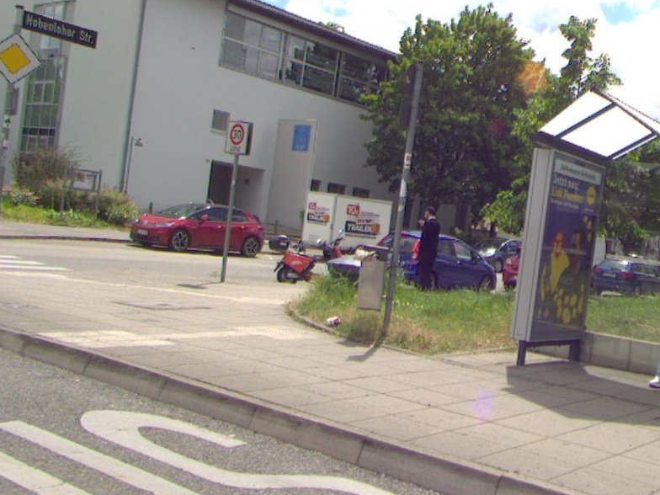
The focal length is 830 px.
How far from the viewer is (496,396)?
274 inches

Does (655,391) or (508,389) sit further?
(655,391)

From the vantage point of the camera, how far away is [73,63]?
139 feet

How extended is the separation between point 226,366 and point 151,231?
760 inches

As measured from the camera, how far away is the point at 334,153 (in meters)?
46.5

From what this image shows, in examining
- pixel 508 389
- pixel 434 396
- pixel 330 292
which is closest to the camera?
pixel 434 396

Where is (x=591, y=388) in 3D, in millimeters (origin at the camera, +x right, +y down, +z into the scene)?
(2586, 1346, 7916)

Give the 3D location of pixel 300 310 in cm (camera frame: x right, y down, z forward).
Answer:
(-36, 84, 1180)

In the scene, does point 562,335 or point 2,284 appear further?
point 2,284

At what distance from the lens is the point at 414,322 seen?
1017 cm

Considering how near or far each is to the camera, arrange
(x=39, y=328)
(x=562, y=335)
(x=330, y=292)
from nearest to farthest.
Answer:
(x=39, y=328), (x=562, y=335), (x=330, y=292)

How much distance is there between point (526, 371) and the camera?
857 centimetres

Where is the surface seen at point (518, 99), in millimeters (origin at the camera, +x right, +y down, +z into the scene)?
(10506, -7970, 45463)

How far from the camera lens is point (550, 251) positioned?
347 inches

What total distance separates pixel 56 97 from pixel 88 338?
37704mm

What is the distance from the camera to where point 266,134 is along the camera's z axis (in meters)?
43.3

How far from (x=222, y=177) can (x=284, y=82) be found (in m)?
5.83

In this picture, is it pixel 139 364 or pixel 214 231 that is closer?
pixel 139 364

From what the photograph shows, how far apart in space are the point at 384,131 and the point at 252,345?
3810cm

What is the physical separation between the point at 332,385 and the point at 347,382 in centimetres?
16

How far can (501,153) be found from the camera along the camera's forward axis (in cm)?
4293

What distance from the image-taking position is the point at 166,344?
27.0 ft

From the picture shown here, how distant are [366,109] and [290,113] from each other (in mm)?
5459
